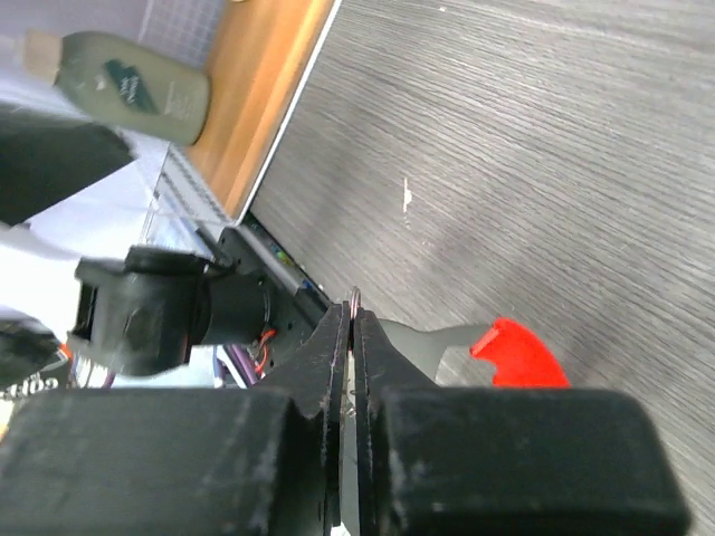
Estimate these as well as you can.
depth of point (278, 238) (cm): 39.4
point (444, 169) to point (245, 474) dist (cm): 26.1
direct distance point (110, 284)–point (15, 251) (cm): 7.9
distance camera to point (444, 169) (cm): 27.8
